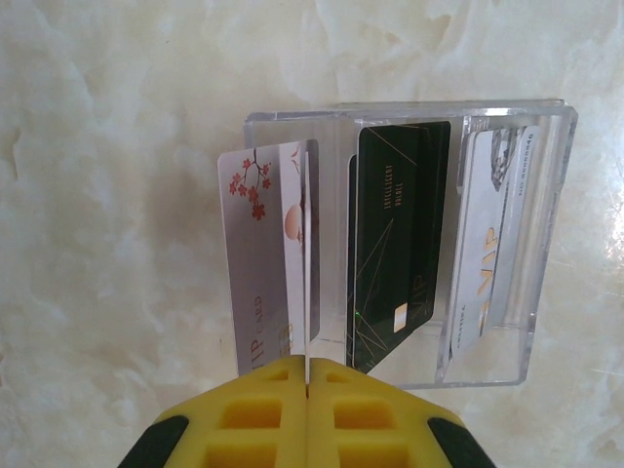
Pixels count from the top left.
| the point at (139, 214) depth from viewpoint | 20.3 centimeters. |
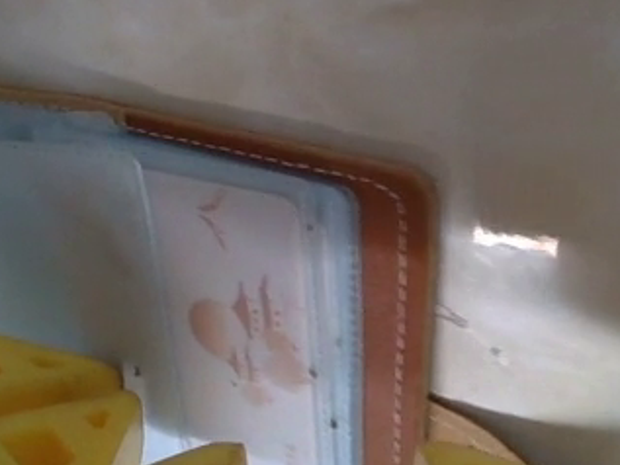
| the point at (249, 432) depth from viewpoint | 14.6 centimeters. |
